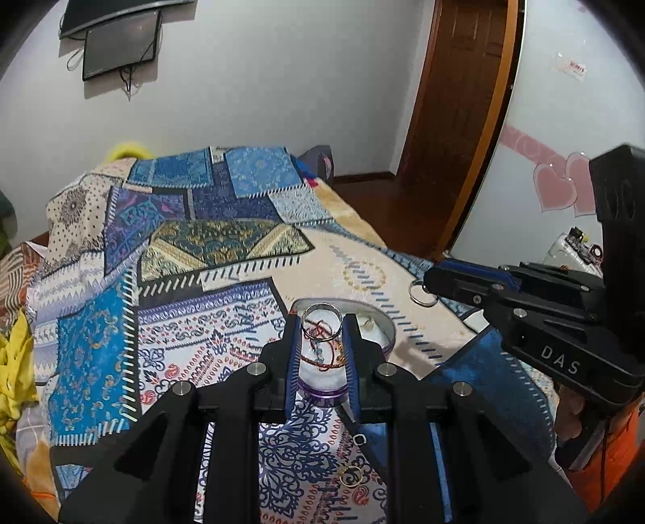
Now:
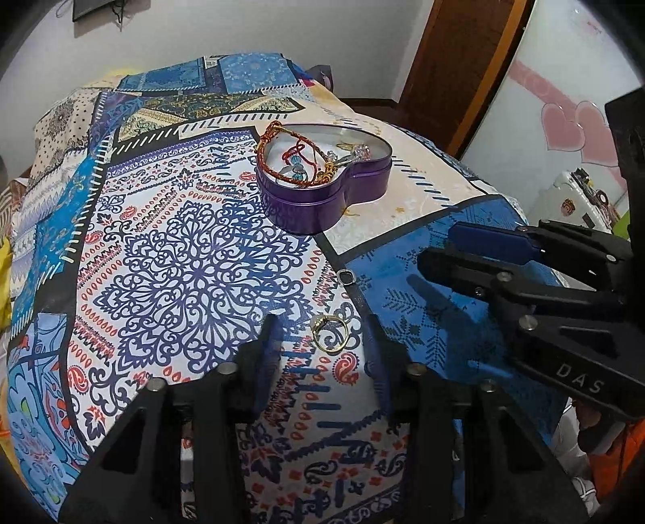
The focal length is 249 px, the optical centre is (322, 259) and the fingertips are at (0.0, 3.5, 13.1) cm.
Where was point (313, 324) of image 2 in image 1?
[338, 472]
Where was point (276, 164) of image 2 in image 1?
[302, 346]
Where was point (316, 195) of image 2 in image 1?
[336, 384]
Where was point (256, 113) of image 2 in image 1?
[271, 259]
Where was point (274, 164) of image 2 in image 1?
[301, 345]
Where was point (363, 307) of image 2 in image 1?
[371, 457]
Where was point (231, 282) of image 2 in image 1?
[276, 445]
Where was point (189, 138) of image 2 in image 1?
[212, 290]
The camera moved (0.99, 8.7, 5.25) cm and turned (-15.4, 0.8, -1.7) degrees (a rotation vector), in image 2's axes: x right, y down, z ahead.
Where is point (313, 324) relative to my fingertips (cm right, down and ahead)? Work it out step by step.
Match in image 1: (338, 472)
Lens distortion: too large to triangulate
Depth ≈ 12.4 cm
Right of the camera = (x − centre x) × depth ÷ focal length = (313 − 322) × 12.4 ÷ 249 = -0.4 cm
Down from the camera = (y − centre y) × depth ÷ focal length = (324 − 259) × 12.4 ÷ 249 = 3.2 cm
From the fingertips = (right, down, depth) − fingertips = (-0.4, 3.2, 12.4) − (0.0, 3.5, 13.1) = (-0.4, -0.3, -0.7) cm
Would the fingertips close on that exact spot? yes
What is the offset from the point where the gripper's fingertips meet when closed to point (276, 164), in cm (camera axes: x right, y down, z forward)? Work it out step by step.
Match in image 1: (302, 346)
Lens distortion: too large to triangulate
Depth ≈ 16.1 cm
Right of the camera ≈ -3.2 cm
Down from the camera ≈ -6.6 cm
From the fingertips = (right, down, depth) − fingertips = (-3.2, -6.6, 16.1) − (0.0, 3.5, 13.1) = (-3.2, -10.1, 3.0) cm
Would the fingertips close on that exact spot? no
